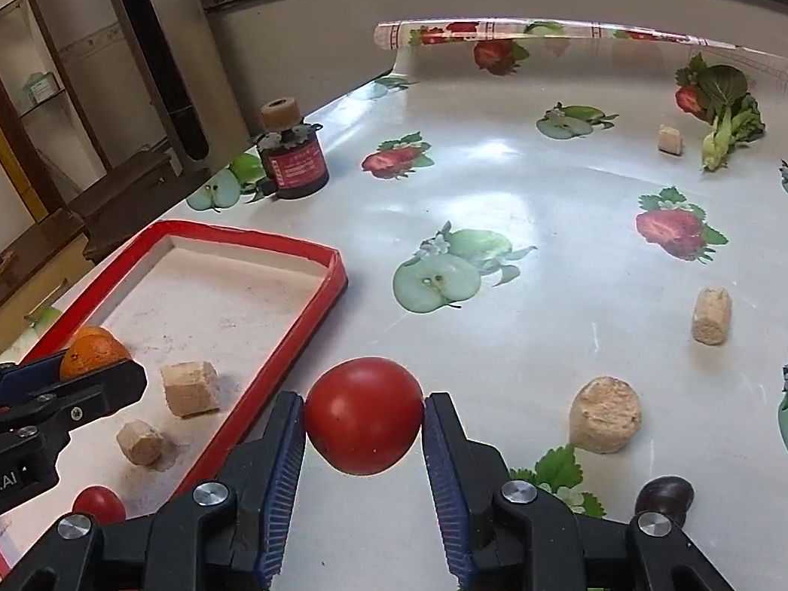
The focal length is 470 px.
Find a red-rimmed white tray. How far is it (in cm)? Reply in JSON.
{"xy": [236, 299], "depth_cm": 33.4}
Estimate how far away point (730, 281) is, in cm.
23.7
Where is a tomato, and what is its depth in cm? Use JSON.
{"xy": [362, 414], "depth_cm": 11.0}
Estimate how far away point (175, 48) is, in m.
1.621
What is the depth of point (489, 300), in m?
0.282
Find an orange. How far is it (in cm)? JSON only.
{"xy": [94, 350], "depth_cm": 17.2}
